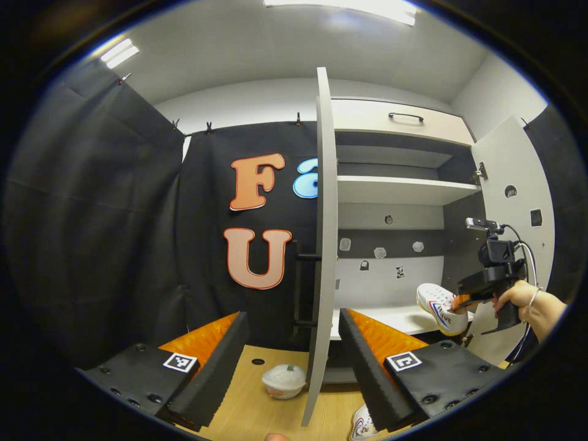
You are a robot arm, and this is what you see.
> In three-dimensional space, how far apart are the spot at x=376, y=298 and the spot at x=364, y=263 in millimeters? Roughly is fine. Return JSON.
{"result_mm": 167}
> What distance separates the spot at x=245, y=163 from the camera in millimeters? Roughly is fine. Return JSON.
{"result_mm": 899}
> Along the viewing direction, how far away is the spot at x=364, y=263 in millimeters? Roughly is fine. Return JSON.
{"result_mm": 649}
